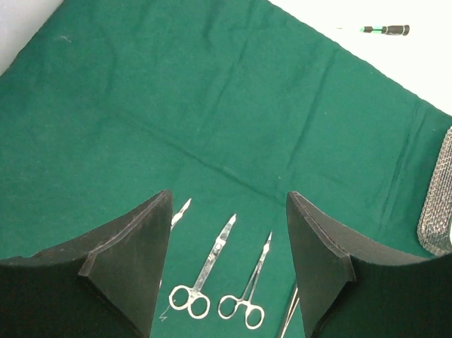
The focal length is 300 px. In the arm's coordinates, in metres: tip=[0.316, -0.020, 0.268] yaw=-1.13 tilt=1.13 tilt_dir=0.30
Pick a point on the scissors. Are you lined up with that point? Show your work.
Scissors: at (250, 287)
Spot straight below the gripper: (183, 218)
Offset right in the image ≈ 0.091 m
Offset up in the image ≈ -0.088 m
Image right, in the arm's axes = (cos(yaw), sin(yaw)) = (cos(-1.13), sin(-1.13)) = (0.427, -0.904)
Image up, in the arm's axes = (-sin(yaw), cos(yaw)) = (0.904, 0.427)
Move = offset right * image right + offset up * image up = 0.091 * (0.427, -0.904) + (-0.088) * (0.904, 0.427) = (-0.041, -0.120) m
Target = tip + move = (0.316, -0.020) + (-0.041, -0.120) = (0.275, -0.140) m
Distance to move = sqrt((-0.041)^2 + (-0.120)^2) = 0.127 m
Lined up (within 0.02 m)? 0.127 >= 0.02, so no
